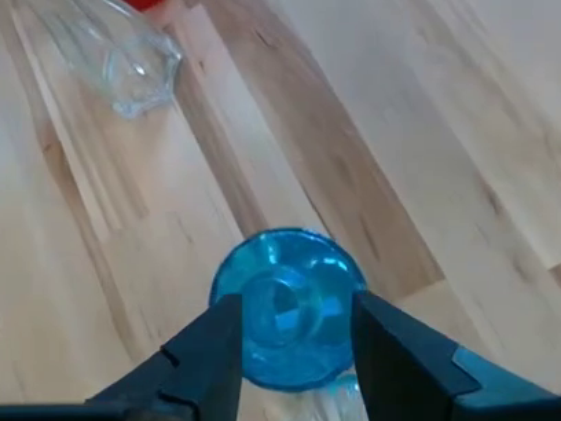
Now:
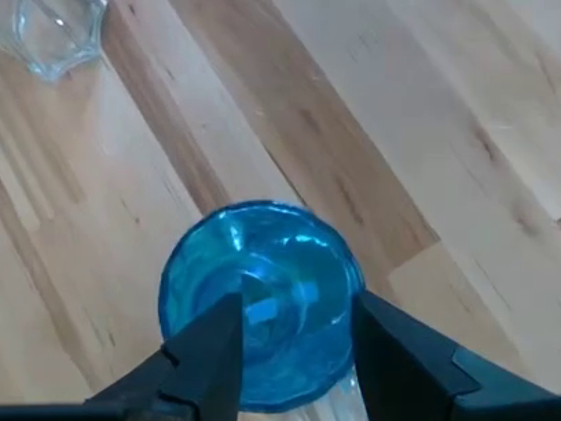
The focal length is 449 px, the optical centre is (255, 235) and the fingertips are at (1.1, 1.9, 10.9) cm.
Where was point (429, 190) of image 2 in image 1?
[439, 235]
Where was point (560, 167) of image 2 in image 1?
[555, 223]
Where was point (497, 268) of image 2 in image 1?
[493, 307]
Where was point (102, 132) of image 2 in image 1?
[167, 163]
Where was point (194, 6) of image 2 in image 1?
[252, 65]
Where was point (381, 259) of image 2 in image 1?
[393, 288]
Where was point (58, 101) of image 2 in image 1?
[134, 134]
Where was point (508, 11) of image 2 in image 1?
[518, 87]
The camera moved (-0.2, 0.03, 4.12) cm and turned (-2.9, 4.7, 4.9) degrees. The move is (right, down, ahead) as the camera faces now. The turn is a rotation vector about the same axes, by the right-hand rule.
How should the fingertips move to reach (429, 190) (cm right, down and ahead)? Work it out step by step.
Same point in image 1: (439, 235)
Lens distortion: small
With the camera's turn undone = (439, 235) rotated by (2.9, -4.7, -4.9) degrees = (396, 199)
Parallax in x = 396 - 429 = -33 px
Pixels from centre = 396 - 255 = 141 px
Depth = (focal length * move right - pixels from centre * move ahead) / parallax = (449 * (-0.2) - 141 * 4.12) / (-33) = (-89.8 - 580.92) / (-33) = -670.72 / (-33) = 20.3 cm
Right of the camera = (x - centre x) * depth / focal length = (429 - 255) * 20.3 / 449 = 7.9 cm
Down from the camera = (y - centre y) * depth / focal length = (190 - 235) * 20.3 / 449 = -2.0 cm
Offset = (right, down, depth) - fingertips = (7.9, -2.0, 20.3) - (1.1, 1.9, 10.9) = (6.8, -3.9, 9.4) cm
If I closed now, would that point be between the fingertips? no
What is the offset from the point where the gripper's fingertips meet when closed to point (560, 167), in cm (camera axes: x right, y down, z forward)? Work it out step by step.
Same point in image 1: (555, 223)
Lens distortion: small
With the camera's turn undone = (555, 223) rotated by (2.9, -4.7, -4.9) degrees = (503, 178)
Parallax in x = 503 - 560 = -57 px
Pixels from centre = 503 - 255 = 248 px
Depth = (focal length * move right - pixels from centre * move ahead) / parallax = (449 * (-0.2) - 248 * 4.12) / (-57) = (-89.8 - 1021.76) / (-57) = -1111.56 / (-57) = 19.5 cm
Right of the camera ≈ 13.4 cm
Down from the camera ≈ -3.0 cm
Offset = (right, down, depth) - fingertips = (13.4, -3.0, 19.5) - (1.1, 1.9, 10.9) = (12.3, -4.9, 8.6) cm
If I closed now, would that point be between the fingertips? no
